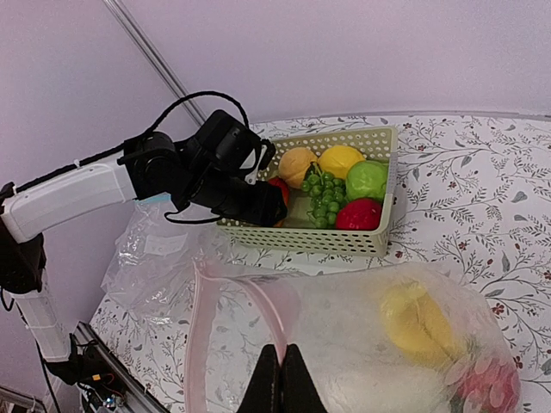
Q1. So is the spot at [170, 84] further from the camera than 200 centimeters, would you say?
A1. no

Q2. Quick one: depth of the spot at [139, 33]?
A2. 69 centimeters

Q3. The spot at [238, 272] vs the spot at [214, 122]: how much deeper into the scene is the first?
A3. 17 centimeters

